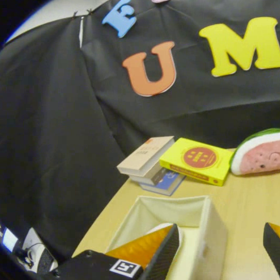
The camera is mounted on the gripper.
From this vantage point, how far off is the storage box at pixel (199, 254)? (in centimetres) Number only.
20.3
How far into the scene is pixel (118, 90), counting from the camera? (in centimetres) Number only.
106.1
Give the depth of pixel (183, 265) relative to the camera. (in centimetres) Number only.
29.9
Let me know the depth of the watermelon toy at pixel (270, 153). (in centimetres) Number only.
41.3
